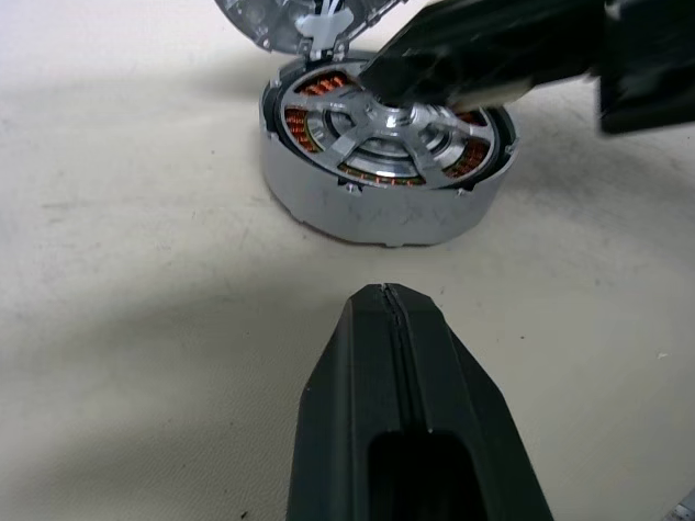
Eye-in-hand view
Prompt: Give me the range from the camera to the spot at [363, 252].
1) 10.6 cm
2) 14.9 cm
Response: 2) 14.9 cm

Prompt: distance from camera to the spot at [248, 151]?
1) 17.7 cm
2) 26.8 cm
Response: 1) 17.7 cm

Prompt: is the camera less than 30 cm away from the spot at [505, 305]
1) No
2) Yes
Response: 2) Yes

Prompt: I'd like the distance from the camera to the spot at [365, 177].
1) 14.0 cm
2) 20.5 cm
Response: 1) 14.0 cm

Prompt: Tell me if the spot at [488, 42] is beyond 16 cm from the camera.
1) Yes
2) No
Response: 2) No

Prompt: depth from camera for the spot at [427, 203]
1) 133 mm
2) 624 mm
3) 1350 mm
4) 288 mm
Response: 1) 133 mm

